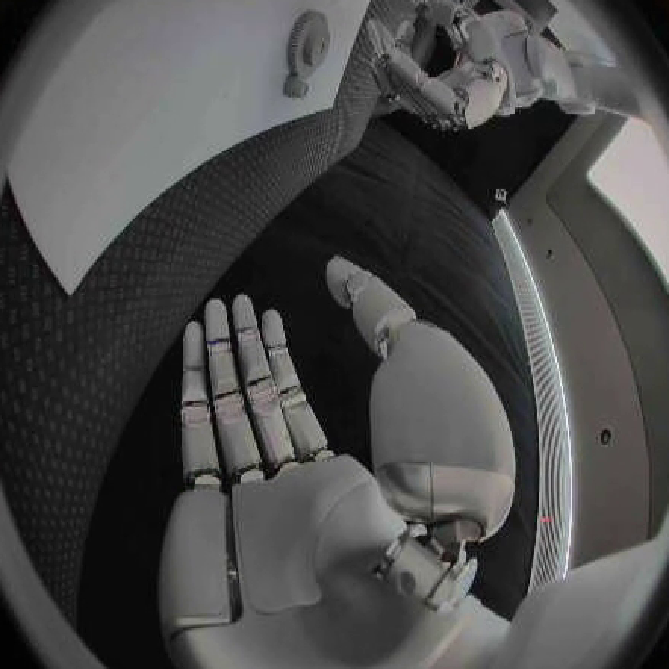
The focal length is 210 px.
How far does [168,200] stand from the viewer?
108mm

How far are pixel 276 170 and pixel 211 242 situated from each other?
0.400 feet

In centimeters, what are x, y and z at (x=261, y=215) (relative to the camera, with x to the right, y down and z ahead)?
(-10.8, -14.0, 26.8)

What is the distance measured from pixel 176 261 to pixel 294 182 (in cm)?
24.1

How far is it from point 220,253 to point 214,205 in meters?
0.061

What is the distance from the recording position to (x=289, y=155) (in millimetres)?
244

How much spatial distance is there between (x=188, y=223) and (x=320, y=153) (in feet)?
0.998

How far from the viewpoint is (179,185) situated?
4.35 inches

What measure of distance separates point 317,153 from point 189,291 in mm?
303

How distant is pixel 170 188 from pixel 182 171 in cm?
1.3

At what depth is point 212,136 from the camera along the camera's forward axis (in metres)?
0.112

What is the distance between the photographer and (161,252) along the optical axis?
124 mm

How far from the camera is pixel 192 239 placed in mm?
157

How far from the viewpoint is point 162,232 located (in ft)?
0.385

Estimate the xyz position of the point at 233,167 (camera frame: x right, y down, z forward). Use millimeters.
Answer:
(-98, -130, 158)

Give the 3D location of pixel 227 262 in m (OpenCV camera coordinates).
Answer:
(-0.142, -0.077, 0.243)

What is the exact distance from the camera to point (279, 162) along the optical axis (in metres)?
0.230

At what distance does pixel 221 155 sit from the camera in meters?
0.134
